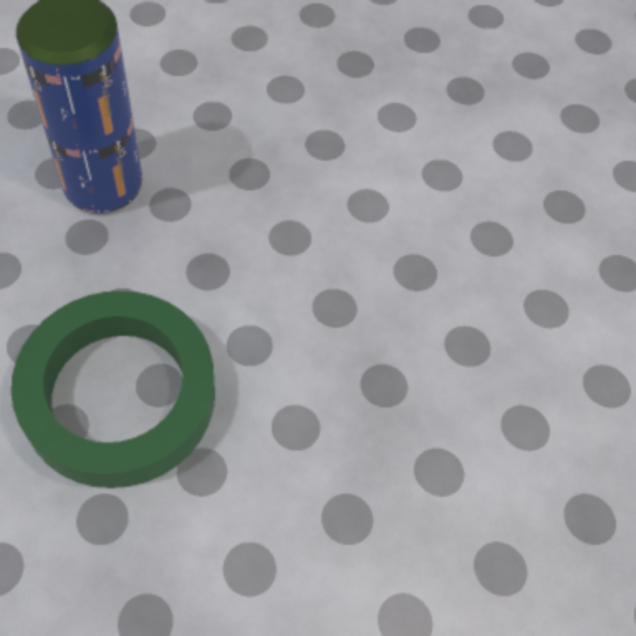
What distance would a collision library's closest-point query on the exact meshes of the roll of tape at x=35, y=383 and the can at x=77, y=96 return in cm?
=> Around 7.2 centimeters
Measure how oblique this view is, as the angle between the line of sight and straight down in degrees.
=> Around 30 degrees
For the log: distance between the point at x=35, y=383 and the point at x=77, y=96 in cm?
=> Around 15.6 centimeters
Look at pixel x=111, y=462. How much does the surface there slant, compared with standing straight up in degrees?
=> Around 90 degrees
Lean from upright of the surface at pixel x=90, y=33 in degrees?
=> Around 89 degrees
